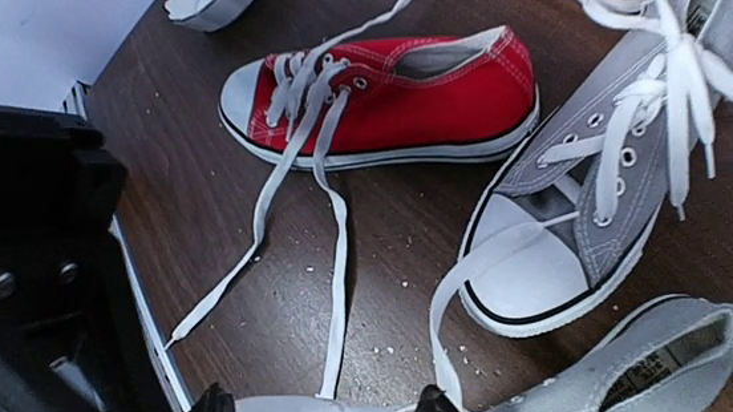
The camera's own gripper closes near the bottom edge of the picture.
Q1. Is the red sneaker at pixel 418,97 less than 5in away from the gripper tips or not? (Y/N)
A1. N

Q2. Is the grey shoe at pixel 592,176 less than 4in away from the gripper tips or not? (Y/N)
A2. N

